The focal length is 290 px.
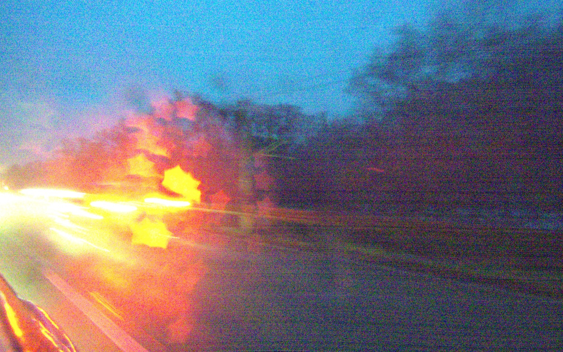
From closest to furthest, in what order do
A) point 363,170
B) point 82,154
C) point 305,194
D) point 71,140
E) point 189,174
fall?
point 363,170 < point 305,194 < point 189,174 < point 82,154 < point 71,140

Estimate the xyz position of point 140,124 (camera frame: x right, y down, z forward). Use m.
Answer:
(-24.28, -8.77, 51.90)

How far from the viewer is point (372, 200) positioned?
24.4m

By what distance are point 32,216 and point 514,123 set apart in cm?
3208

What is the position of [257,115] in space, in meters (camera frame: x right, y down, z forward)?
(-3.42, -9.87, 50.20)

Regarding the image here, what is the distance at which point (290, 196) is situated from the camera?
35137 millimetres

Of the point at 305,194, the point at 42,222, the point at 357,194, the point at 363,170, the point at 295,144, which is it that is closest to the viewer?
the point at 42,222

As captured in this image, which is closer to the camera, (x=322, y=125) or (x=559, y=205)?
(x=559, y=205)

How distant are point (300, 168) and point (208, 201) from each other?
32.5 metres

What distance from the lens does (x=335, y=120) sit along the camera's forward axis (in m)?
55.3

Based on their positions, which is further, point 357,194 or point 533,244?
point 357,194

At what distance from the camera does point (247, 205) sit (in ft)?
26.4

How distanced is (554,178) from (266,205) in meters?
31.7

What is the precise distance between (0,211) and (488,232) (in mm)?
20340

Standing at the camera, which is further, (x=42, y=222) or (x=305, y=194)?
(x=305, y=194)

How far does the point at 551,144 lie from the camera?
29.7 m

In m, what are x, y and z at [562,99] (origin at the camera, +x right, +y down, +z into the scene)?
(29.40, -7.62, 30.17)

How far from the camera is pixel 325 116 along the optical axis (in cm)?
5329

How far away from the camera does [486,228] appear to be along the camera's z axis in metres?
4.45

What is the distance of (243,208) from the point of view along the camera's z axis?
8037mm

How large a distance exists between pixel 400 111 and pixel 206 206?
1472 inches

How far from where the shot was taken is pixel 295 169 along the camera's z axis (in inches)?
1513

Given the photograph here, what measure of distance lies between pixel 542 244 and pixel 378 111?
109 ft
